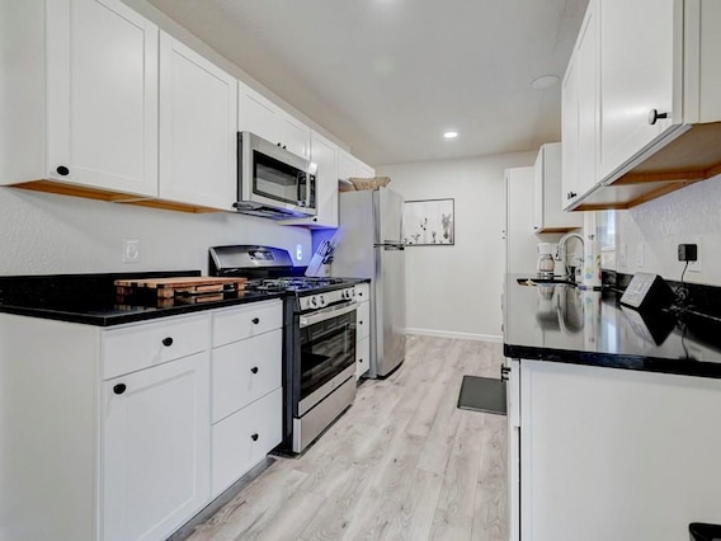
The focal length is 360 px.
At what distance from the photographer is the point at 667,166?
1150 mm

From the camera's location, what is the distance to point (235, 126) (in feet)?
6.99

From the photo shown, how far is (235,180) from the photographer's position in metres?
2.15

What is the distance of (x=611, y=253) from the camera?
7.50 ft

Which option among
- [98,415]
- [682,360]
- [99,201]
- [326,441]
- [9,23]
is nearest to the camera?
[682,360]

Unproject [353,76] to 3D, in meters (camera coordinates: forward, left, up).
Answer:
(2.69, 0.05, 1.45)

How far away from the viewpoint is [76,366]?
1.17 m

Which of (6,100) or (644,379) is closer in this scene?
(644,379)

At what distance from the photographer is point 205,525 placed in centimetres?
151

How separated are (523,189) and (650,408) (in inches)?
131

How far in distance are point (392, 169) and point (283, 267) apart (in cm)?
291

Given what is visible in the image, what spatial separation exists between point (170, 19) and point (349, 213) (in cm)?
184

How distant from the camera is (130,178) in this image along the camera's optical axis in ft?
5.05

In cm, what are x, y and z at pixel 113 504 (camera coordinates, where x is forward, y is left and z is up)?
(118, 80, -76)

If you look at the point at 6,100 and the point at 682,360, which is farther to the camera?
the point at 6,100

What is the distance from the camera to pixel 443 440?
7.20 ft

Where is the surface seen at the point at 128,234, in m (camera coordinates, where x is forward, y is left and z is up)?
(1.82, 1.16, 0.18)

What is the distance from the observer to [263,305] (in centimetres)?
188

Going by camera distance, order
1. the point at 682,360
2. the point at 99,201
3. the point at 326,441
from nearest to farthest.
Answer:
the point at 682,360 → the point at 99,201 → the point at 326,441

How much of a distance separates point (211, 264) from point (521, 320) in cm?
187

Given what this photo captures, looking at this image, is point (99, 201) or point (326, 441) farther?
point (326, 441)

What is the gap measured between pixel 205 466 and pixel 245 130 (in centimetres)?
181

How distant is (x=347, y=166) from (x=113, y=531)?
3.06 meters
